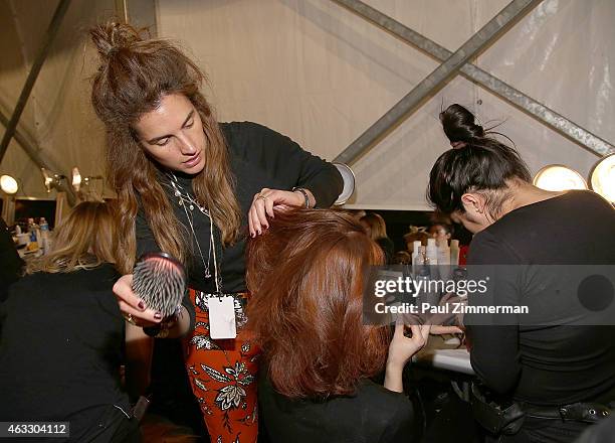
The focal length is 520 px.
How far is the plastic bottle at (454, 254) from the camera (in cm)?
234.6
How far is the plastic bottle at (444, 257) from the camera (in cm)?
233.8
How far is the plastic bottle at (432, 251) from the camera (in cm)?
232.4
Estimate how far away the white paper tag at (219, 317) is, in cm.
148.0
